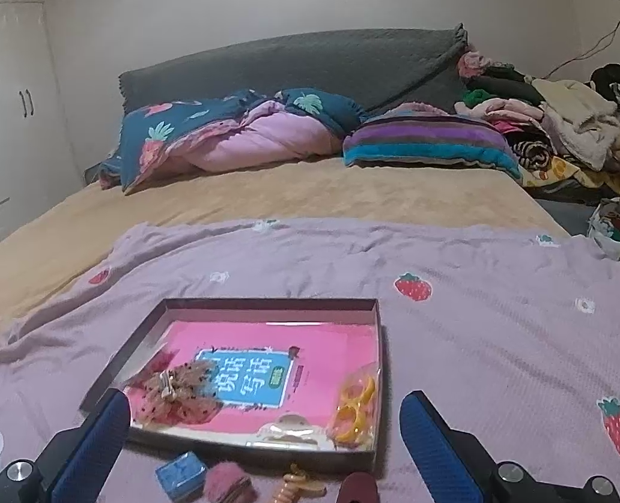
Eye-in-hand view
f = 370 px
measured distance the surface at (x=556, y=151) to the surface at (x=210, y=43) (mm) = 2096
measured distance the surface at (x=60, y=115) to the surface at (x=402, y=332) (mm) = 3127
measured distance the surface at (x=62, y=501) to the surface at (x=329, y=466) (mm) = 260
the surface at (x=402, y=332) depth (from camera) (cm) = 44.1
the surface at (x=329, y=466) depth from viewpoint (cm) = 27.0
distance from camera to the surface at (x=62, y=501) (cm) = 5.4
